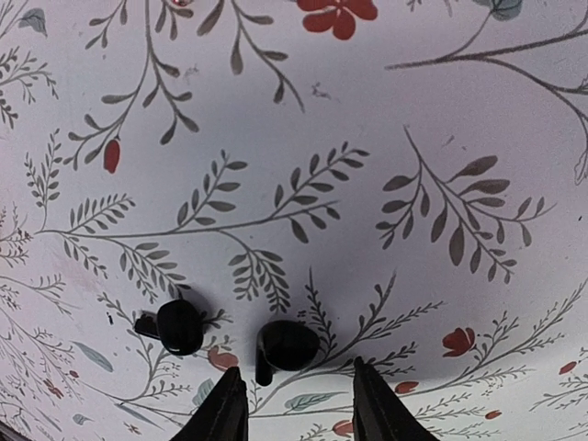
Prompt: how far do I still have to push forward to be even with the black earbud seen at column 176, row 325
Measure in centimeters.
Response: 0.5

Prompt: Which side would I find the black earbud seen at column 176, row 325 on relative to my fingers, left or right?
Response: left

